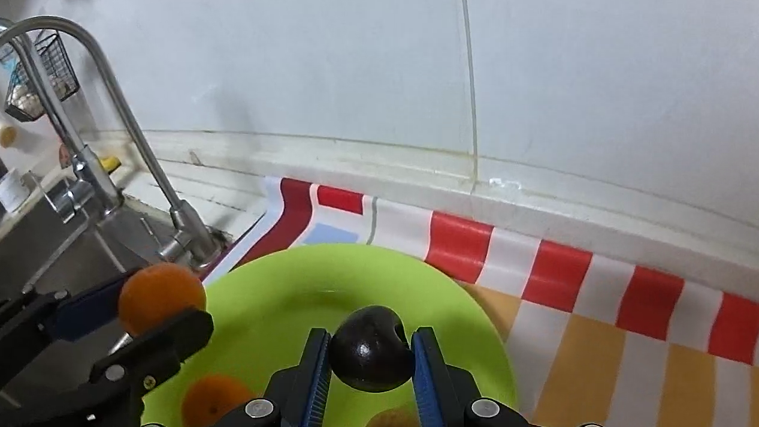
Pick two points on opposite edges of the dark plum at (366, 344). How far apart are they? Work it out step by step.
Physical size ≈ 2.7 cm
Endpoints: (354, 311), (383, 392)
Size in the image = √((383 - 354)² + (392 - 311)²) = 86 px
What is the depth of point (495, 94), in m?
0.185
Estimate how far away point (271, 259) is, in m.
0.246
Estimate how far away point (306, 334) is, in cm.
21.5
